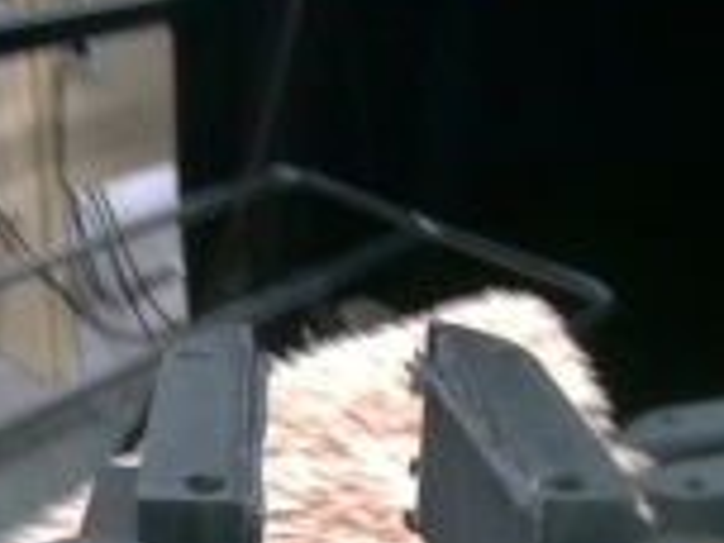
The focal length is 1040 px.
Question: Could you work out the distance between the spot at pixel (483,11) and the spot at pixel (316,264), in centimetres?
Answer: Somewhere around 41.4 cm.

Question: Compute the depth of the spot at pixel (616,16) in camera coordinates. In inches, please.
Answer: The camera is 50.7 in from the spot at pixel (616,16).

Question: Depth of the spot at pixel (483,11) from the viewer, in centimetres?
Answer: Roughly 142.4 cm from the viewpoint.

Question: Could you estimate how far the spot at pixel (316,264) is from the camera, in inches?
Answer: Maybe 60.3 in.

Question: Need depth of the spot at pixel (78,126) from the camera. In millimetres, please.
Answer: Depth: 1590 mm.

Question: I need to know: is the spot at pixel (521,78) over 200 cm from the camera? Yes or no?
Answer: no

